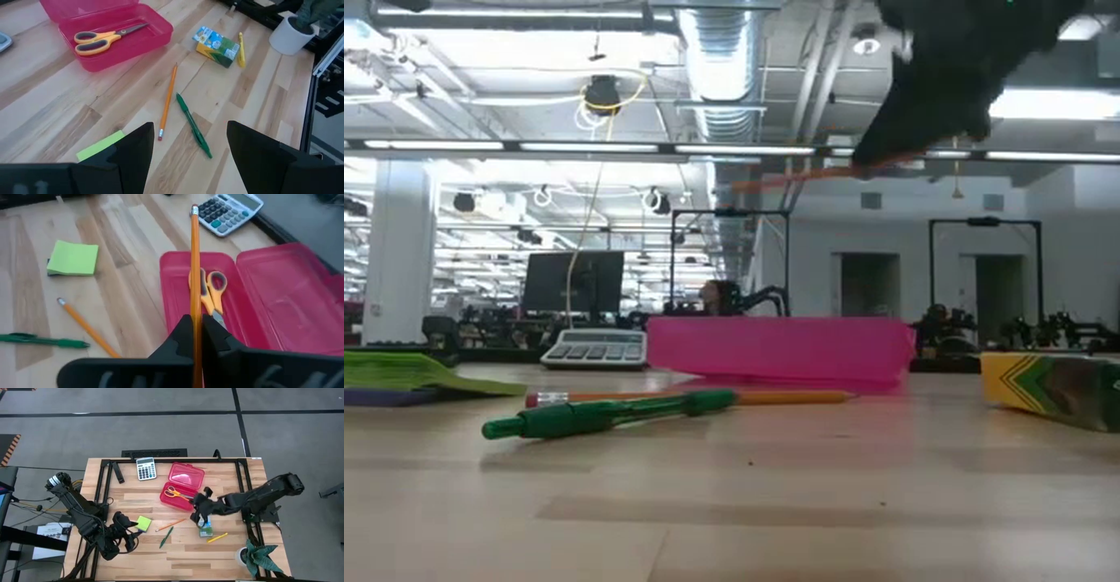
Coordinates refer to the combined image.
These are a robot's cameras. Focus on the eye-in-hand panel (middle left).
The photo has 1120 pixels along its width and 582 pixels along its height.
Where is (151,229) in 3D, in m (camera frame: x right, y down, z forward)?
(-0.053, -0.146, 0.410)

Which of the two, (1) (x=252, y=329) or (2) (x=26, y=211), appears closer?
(1) (x=252, y=329)

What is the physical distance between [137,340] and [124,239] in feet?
0.770

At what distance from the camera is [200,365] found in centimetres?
8.5

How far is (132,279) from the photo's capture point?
0.327 metres

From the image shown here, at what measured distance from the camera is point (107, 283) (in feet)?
1.044

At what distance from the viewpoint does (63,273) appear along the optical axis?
312 mm

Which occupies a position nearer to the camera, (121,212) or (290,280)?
(290,280)

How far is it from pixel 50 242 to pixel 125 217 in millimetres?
174

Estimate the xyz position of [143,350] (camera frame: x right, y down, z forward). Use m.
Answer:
(-0.045, 0.086, 0.255)

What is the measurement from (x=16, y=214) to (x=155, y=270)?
377 millimetres

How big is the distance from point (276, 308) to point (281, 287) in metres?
0.043

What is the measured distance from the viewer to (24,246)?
0.358 m

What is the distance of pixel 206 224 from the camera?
41.5cm

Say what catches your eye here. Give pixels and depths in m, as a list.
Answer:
- orange pencil [194,258]: 0.127 m

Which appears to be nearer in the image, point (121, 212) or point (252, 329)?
point (252, 329)

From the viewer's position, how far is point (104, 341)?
0.844 feet

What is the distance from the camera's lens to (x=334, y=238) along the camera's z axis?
419 mm
